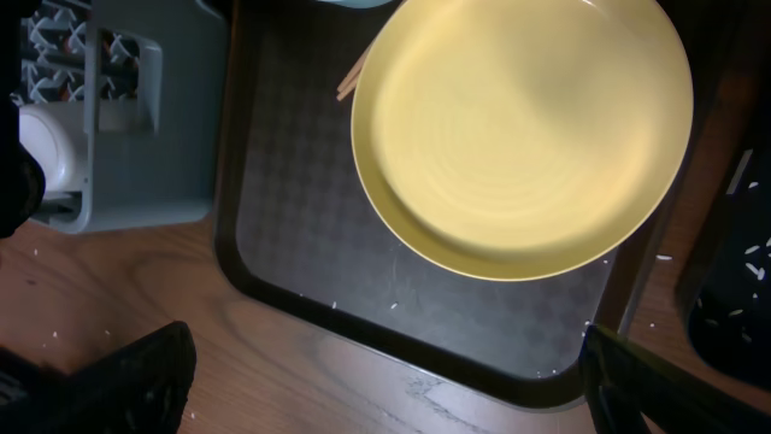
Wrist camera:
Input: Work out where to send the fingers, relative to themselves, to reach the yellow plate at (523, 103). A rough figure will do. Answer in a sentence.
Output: Relative to the gripper's fingertips, the yellow plate at (523, 103) is positioned 8 centimeters right, 3 centimeters up and 17 centimeters forward.
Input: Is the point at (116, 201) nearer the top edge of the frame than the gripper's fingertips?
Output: Yes.
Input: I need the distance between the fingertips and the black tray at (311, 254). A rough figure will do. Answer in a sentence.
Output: From the fingertips, the distance to the black tray at (311, 254) comes to 21 centimeters.
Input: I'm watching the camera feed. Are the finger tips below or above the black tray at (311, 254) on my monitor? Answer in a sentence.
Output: In the image, the finger tips are below the black tray at (311, 254).
